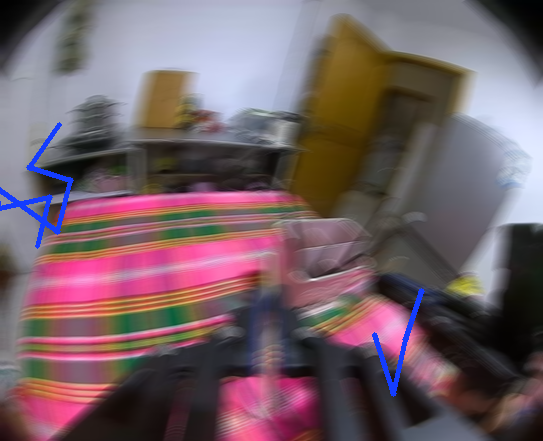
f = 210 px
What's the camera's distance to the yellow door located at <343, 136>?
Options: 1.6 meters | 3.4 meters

1.6 meters

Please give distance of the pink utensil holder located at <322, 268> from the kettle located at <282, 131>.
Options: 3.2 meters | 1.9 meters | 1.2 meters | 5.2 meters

1.2 meters

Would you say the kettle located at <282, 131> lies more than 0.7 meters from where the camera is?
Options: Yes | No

Yes

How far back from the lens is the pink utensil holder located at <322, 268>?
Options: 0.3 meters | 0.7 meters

0.3 meters

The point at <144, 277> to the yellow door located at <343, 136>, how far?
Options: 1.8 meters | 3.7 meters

1.8 meters

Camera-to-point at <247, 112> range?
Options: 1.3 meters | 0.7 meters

1.3 meters

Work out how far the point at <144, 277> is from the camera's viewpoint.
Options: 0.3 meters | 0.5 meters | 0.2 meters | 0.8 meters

0.3 meters

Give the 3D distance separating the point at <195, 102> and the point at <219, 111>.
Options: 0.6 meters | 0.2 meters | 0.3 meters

0.2 meters

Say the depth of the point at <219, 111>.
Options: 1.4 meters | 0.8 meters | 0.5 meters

1.4 meters

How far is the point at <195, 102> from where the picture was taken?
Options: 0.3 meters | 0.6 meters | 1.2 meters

1.2 meters

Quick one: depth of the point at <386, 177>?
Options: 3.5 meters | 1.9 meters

3.5 meters

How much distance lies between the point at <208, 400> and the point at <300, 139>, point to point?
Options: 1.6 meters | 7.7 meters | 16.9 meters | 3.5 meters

1.6 meters

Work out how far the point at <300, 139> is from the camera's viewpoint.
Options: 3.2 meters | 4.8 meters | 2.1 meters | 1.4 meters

1.4 meters

